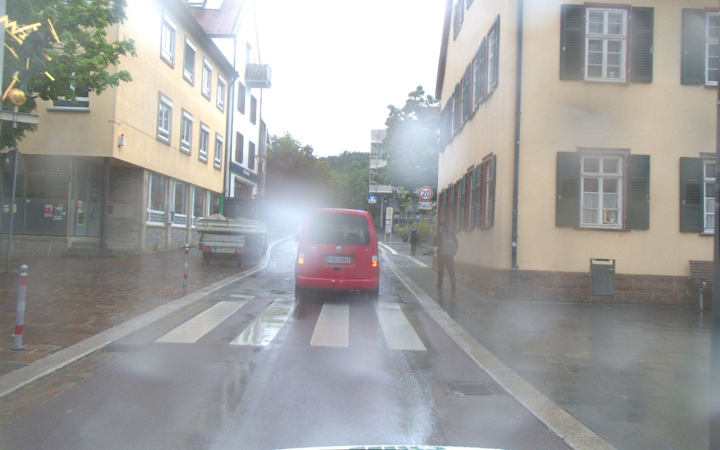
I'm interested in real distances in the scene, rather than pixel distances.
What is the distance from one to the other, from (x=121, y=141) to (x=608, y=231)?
1651 cm

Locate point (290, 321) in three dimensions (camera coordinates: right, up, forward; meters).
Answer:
(-1.19, -1.49, 9.49)

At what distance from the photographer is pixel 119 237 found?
24162 millimetres

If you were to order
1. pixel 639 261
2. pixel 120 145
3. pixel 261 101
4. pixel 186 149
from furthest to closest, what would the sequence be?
pixel 261 101
pixel 186 149
pixel 120 145
pixel 639 261

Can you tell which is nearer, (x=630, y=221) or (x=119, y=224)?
(x=630, y=221)

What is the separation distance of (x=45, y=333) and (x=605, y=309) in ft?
34.0

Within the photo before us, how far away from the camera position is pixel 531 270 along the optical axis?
42.4ft

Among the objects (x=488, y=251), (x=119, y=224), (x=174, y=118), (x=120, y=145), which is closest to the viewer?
(x=488, y=251)

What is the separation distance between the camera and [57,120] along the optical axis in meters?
21.0

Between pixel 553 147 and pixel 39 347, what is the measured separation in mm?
10358

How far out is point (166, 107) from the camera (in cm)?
2625

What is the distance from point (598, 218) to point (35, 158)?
20.0m

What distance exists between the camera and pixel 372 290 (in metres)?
11.8

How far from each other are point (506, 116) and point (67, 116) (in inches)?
621

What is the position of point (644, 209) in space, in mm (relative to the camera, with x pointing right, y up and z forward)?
(5972, 241, 12959)

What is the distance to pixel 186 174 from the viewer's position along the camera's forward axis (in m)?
29.3

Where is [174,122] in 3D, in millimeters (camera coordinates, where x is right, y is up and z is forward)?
(-8626, 4257, 27360)

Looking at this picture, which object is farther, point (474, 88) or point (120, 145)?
point (120, 145)

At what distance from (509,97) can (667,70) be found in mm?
3508

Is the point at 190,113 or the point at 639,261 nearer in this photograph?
the point at 639,261

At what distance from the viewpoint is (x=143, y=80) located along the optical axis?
2351 cm

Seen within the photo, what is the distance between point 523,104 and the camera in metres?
13.1

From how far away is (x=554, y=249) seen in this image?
13.0 m
